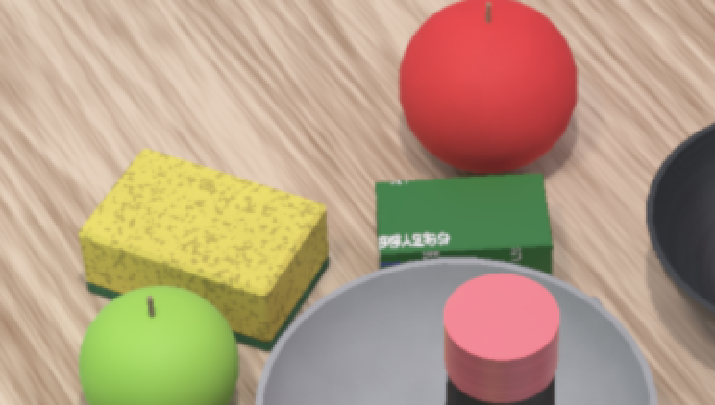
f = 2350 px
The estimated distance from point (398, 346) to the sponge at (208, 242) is 9.2 centimeters.
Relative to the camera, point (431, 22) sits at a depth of 104.7 centimeters.
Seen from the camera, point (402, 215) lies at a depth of 101.1 centimeters.
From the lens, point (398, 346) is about 98.1 centimeters away.
